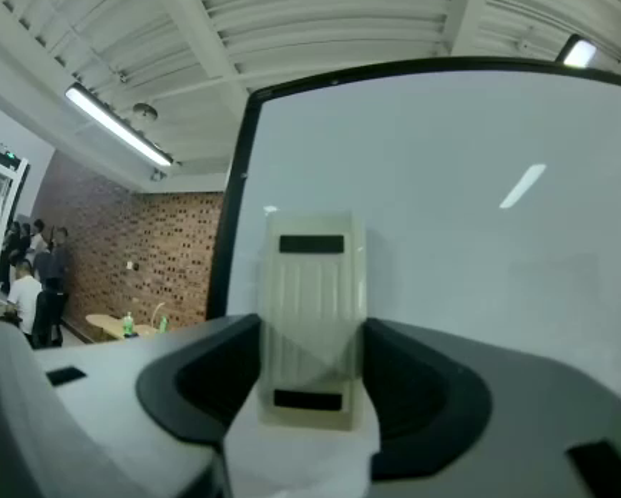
- What is the true 3D distance from point column 168, row 286 to the eraser located at column 312, row 315? Reply in plain English.
- Close to 2.88 m.
- Compare the depth of point column 229, row 92 and the eraser located at column 312, row 315; which is closer to the camera? Reply in plain English.
- The eraser located at column 312, row 315 is closest.
- Along the viewing direction, how far away is point column 140, row 232? Reply in plain English.
- 2.59 m, roughly.
